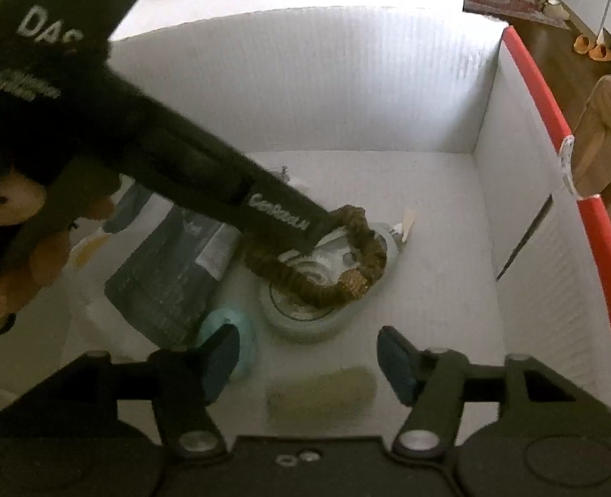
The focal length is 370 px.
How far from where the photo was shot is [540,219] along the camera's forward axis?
138mm

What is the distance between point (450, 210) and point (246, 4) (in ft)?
1.306

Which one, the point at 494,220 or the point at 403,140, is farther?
the point at 403,140

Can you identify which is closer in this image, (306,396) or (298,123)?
(306,396)

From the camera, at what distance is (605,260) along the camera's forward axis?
0.295ft

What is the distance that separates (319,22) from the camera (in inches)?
6.96

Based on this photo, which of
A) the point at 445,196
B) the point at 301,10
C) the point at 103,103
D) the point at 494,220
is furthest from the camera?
the point at 445,196

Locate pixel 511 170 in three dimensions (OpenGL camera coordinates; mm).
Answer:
(106, 40, -169)

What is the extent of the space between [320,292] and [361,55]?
134 mm

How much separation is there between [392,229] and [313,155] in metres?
0.086

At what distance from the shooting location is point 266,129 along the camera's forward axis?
9.72 inches

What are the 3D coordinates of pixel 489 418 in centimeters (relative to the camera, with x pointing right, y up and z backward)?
(8.9, -8.3, -15.3)

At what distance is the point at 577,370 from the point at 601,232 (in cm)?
4.8

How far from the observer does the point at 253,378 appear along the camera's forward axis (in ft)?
0.602

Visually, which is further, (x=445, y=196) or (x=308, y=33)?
(x=445, y=196)

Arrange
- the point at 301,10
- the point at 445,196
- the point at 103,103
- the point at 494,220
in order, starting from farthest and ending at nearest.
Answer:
the point at 445,196 → the point at 494,220 → the point at 301,10 → the point at 103,103

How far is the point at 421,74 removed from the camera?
0.196 metres

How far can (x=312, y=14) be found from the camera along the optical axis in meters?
0.173

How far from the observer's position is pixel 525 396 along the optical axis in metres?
0.065

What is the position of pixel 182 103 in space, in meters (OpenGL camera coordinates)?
(-0.083, 0.097, -0.229)

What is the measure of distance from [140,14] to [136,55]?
1.303 feet

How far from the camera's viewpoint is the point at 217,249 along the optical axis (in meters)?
0.204

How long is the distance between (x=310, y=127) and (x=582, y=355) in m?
0.207
